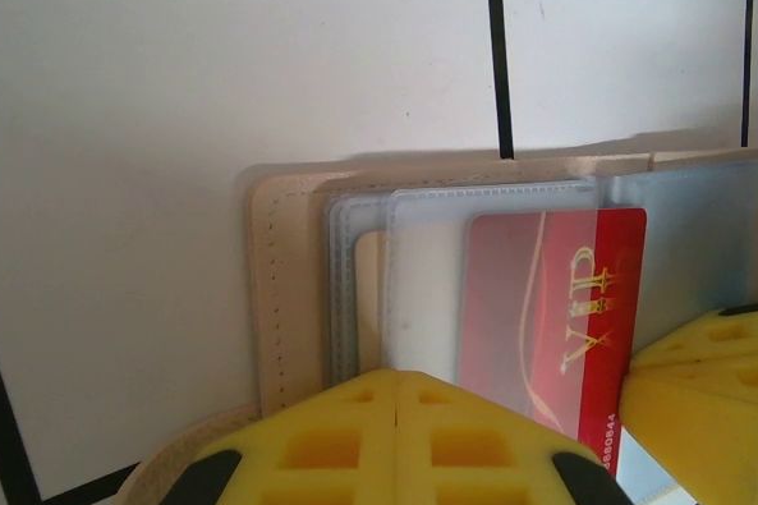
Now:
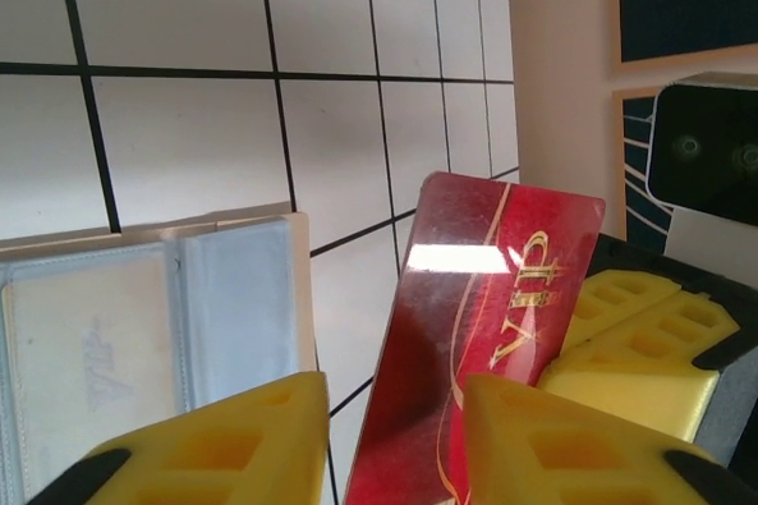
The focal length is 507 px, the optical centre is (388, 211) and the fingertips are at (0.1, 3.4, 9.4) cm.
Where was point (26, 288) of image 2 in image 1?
[411, 231]
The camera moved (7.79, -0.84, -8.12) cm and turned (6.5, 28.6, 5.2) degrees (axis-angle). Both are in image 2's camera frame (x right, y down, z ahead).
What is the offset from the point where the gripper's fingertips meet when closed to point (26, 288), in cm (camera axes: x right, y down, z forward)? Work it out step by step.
In image 1: (411, 231)
Lens distortion: small
Corrected for the turn = (411, 231) rotated by (-6.5, -28.6, -5.2) degrees = (144, 306)
Disparity in x = 144 - 26 = 118 px
Pixels from centre = 144 - 388 = -244 px
Depth = (focal length * move right - pixels from centre * move ahead) / disparity = (507 * 7.79 - (-244) * (-8.12)) / 118 = (3949.53 - 1981.28) / 118 = 1968.25 / 118 = 16.7 cm
Right of the camera ≈ -12.1 cm
Down from the camera ≈ 2.6 cm
From the fingertips = (right, down, depth) - fingertips = (-12.1, 2.6, 16.7) - (0.1, 3.4, 9.4) = (-12.2, -0.8, 7.3) cm
Would closing now pinch that exact spot? no
